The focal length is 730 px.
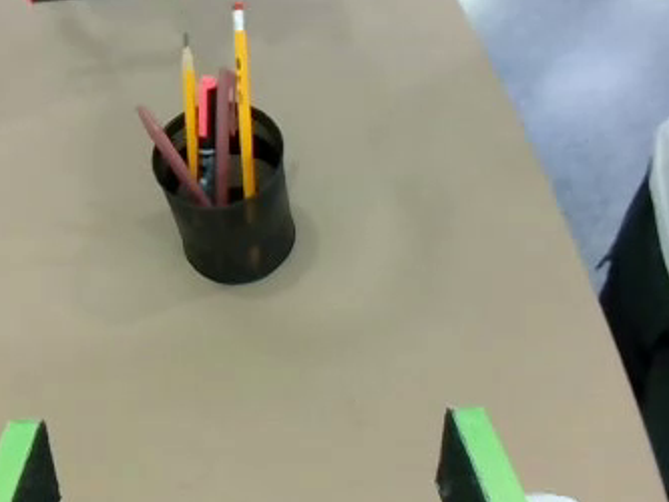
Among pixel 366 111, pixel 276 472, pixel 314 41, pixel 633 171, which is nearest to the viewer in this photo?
pixel 276 472

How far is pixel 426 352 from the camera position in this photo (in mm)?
473

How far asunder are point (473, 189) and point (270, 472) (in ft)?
0.825

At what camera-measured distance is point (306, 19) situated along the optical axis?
63.2 cm

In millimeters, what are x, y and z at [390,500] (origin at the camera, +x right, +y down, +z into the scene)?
(37, 151, 426)

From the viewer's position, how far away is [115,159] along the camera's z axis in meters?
0.559

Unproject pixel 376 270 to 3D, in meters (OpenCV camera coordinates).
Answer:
(0.029, 0.013, 0.505)

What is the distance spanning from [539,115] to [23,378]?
1.562 metres

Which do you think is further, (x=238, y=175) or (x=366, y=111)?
(x=366, y=111)

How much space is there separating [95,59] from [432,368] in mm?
403

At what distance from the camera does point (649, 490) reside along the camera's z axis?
0.419 metres

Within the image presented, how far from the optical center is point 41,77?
23.97 inches

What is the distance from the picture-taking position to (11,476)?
0.403ft

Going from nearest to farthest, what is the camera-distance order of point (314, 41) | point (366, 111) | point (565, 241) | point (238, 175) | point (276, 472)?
point (276, 472) < point (238, 175) < point (565, 241) < point (366, 111) < point (314, 41)

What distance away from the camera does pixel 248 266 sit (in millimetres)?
485

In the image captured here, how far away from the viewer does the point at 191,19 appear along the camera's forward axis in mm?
638

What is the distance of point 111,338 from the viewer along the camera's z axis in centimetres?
48.2

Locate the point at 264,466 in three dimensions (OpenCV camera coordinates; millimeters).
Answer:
(-41, 134, 438)

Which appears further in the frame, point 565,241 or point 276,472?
point 565,241

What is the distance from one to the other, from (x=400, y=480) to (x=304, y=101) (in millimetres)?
309

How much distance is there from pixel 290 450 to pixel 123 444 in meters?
0.108

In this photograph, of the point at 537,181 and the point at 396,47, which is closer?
the point at 537,181
